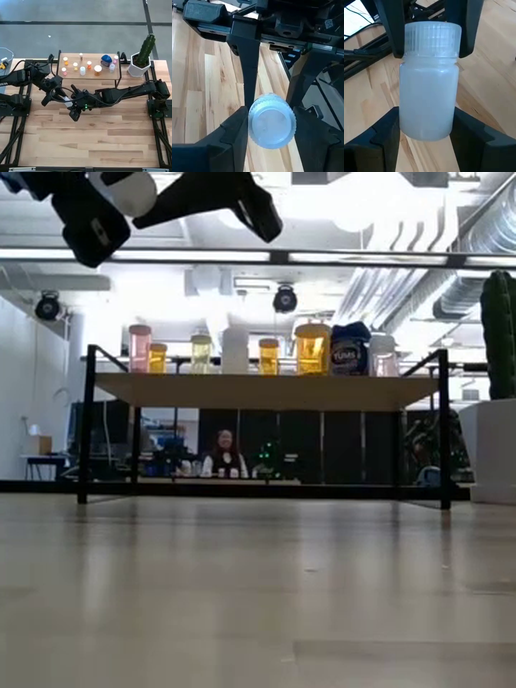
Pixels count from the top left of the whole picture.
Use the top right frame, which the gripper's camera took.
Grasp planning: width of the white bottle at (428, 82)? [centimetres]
3.2cm
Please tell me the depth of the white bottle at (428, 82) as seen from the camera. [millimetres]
80mm
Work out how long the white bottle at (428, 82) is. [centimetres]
6.4cm
